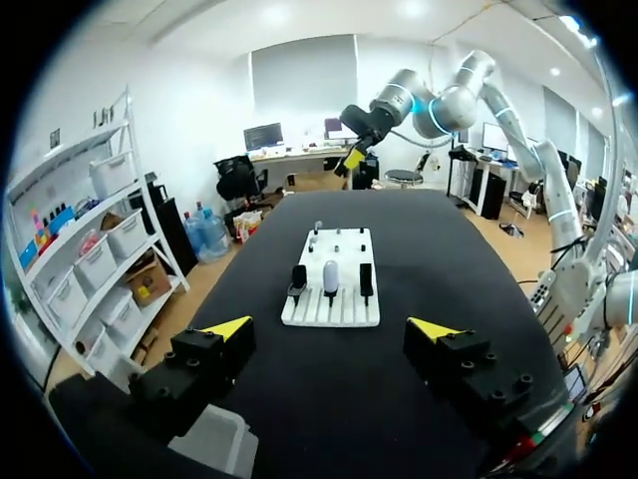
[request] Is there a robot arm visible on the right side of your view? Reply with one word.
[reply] Yes
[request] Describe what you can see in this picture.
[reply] A long black table holds a white board with small dark and pale pieces on it, with yellow-tipped black gripper fingers in front, a robot arm at the right, and shelves and desks around the room.
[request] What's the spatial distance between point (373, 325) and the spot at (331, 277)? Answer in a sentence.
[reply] The distance separating point (373, 325) and the spot at (331, 277) is roughly 10.2 cm.
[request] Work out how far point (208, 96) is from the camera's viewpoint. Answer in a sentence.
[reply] Measured from the camera, point (208, 96) is 187.1 cm away.
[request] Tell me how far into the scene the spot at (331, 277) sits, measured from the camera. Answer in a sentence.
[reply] The spot at (331, 277) lies at roughly 33.7 cm from the camera.
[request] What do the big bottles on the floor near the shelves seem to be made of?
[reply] They seem to be made of clear, bluish plastic.
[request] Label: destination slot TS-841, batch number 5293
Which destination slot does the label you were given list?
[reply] The label lists destination slot TS-841.
